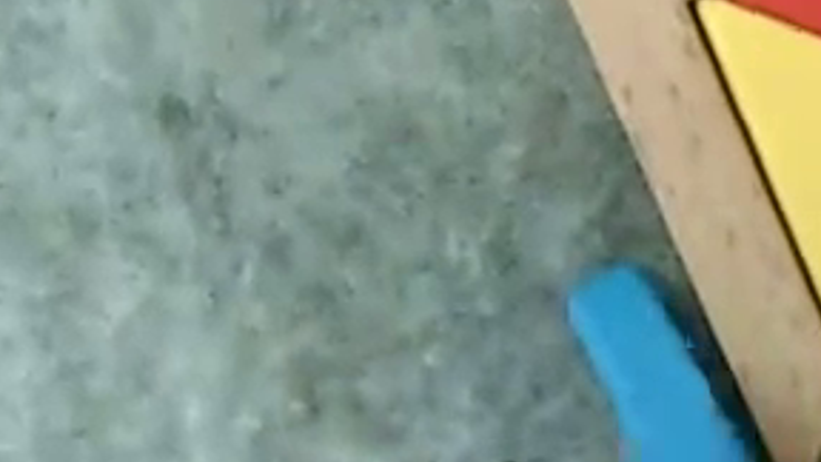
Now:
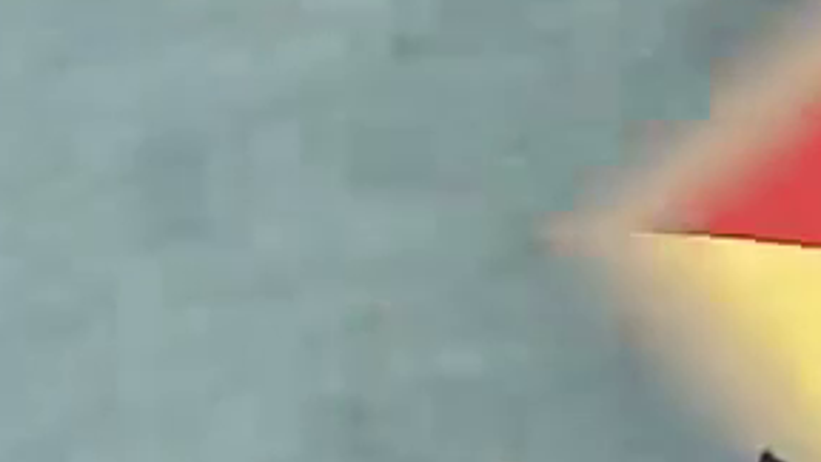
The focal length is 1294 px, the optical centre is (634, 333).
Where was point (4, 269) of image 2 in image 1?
out of view
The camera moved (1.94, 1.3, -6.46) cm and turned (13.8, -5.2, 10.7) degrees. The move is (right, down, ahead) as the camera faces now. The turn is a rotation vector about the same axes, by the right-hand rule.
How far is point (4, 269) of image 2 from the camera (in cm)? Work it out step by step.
Same point in image 1: out of view, so can't triangulate
Depth by eye ≈ 19.1 cm
